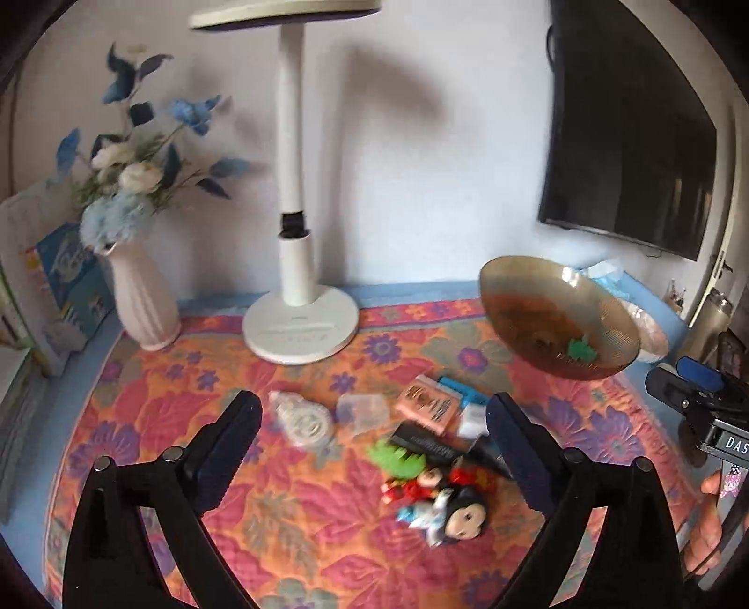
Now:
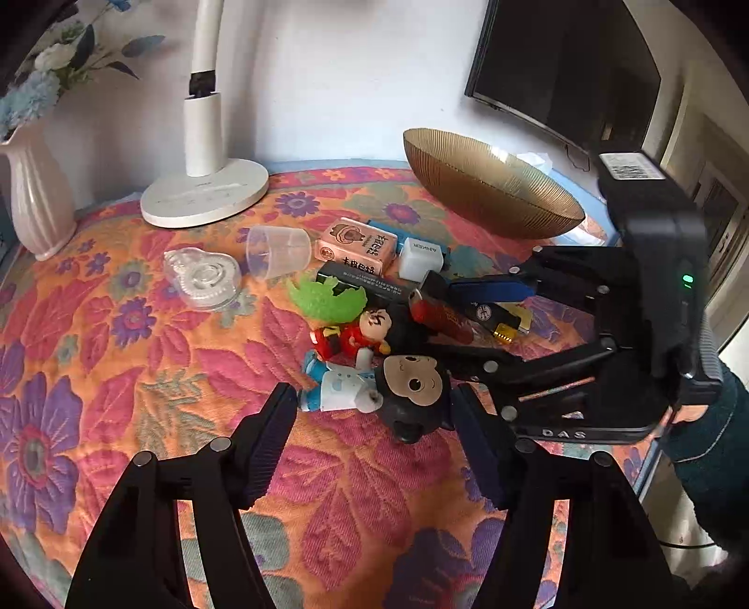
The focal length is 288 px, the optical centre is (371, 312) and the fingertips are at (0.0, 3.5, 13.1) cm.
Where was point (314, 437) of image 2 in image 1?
[371, 552]
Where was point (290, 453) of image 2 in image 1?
[351, 559]
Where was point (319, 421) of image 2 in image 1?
[376, 543]
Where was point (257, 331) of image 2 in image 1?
[343, 474]
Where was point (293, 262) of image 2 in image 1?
[374, 423]
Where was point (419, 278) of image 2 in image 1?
[473, 437]
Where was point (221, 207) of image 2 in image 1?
[317, 351]
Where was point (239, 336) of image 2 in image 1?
[329, 476]
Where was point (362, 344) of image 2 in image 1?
[418, 494]
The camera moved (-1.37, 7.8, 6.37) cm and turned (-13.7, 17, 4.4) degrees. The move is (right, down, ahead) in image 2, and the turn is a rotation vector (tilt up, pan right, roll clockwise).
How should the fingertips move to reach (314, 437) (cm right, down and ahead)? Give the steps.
Same point in image 1: (371, 552)
Lens distortion: too large to triangulate
Depth by eye ≈ 13.2 cm
Right of the camera ≈ -2.8 cm
Down from the camera ≈ 6.2 cm
Offset = (right, down, depth) - fingertips = (-2.8, 6.2, 13.2) - (0.0, 3.5, 13.1) = (-2.8, 2.7, 0.1) cm
Is that point where the fingertips would close? no
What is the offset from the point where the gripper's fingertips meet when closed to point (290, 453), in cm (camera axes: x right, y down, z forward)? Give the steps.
Same point in image 1: (351, 559)
Lens distortion: too large to triangulate
Depth by eye ≈ 12.4 cm
Right of the camera ≈ -3.9 cm
Down from the camera ≈ 6.8 cm
Offset = (right, down, depth) - fingertips = (-3.9, 6.8, 12.4) - (0.0, 3.5, 13.1) = (-3.9, 3.3, -0.7) cm
Is that point where the fingertips would close? no
